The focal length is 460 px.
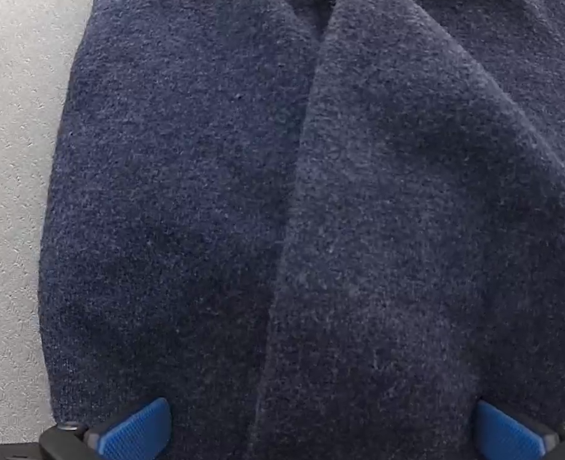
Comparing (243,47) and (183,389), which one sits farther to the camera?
(243,47)

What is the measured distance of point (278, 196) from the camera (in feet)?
0.457

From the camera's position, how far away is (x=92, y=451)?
8.1 cm

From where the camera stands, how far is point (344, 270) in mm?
122

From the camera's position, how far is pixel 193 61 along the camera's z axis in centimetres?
15.8

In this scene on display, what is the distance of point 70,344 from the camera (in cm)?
13.3

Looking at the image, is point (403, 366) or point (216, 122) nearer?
point (403, 366)

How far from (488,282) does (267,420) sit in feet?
0.254

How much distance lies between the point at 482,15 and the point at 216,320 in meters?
0.166

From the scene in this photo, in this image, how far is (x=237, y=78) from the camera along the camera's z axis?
6.06 inches

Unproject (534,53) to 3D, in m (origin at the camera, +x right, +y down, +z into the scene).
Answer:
(0.106, -0.080, 0.168)

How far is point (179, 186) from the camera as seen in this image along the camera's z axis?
5.60 inches

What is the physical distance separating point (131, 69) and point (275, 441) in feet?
0.440

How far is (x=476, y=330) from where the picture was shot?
0.128m

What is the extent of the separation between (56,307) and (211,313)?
0.169ft

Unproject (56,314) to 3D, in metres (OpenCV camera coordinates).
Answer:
(-0.073, 0.025, 0.134)

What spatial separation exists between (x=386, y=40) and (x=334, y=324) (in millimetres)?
90

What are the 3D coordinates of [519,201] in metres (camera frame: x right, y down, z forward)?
(0.071, -0.010, 0.125)

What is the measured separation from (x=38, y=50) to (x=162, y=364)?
17.4 cm

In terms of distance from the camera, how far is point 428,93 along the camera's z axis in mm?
129
